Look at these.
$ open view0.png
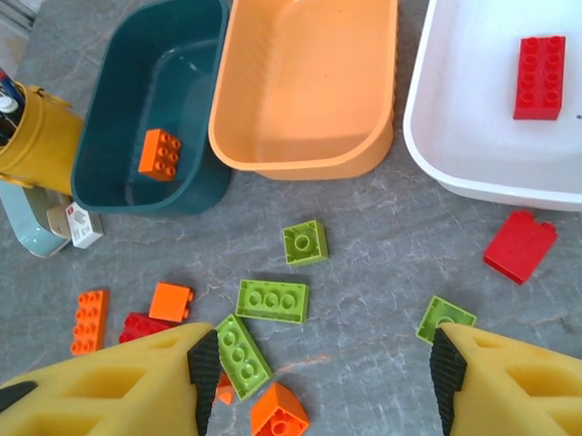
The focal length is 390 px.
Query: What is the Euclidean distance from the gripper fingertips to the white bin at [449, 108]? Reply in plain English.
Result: Distance from the fingertips to the white bin at [449, 108]: 285 millimetres.
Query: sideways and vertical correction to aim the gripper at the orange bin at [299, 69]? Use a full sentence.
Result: To center the orange bin at [299, 69] on the tool axis, the gripper moves 25 millimetres to the left and 12 millimetres up.
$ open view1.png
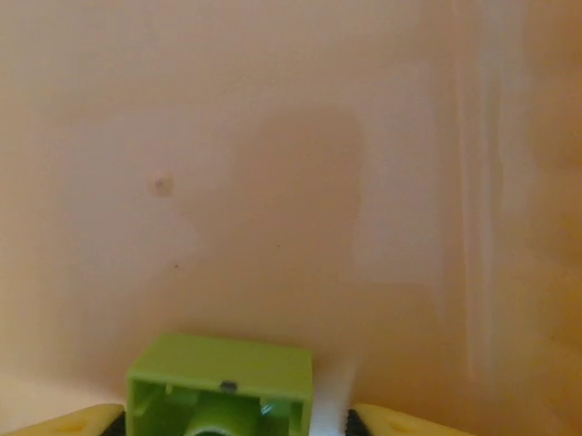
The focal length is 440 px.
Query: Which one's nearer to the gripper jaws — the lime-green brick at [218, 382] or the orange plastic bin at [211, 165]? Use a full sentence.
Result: Of the two candidates, the lime-green brick at [218, 382] and the orange plastic bin at [211, 165], the one nearest the TCP is the lime-green brick.
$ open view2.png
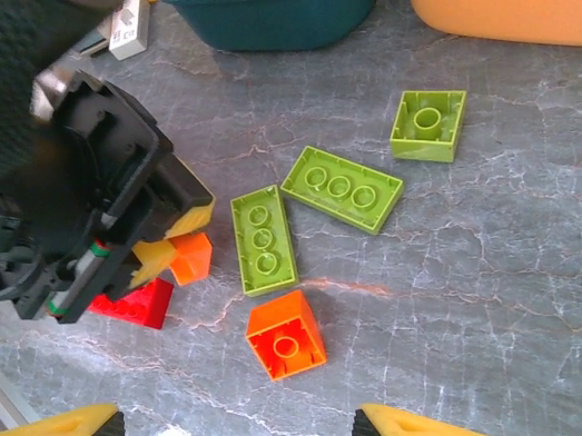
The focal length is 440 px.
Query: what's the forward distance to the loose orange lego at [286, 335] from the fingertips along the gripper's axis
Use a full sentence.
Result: For the fingertips to be even with the loose orange lego at [286, 335], the arm must advance 116 millimetres.
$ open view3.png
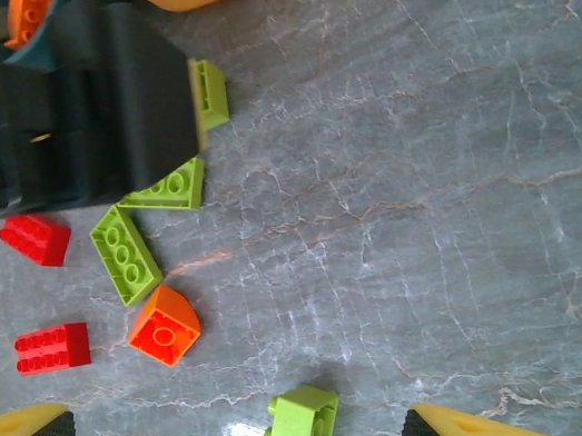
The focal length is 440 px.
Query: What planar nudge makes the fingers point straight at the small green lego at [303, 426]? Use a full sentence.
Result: For a straight-on approach to the small green lego at [303, 426], shift the end effector 30 millimetres to the right and 79 millimetres down.
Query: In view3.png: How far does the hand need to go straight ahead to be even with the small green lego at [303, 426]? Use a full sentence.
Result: Projected onto the approach axis, the distance from the fingertips to the small green lego at [303, 426] comes to 74 millimetres.
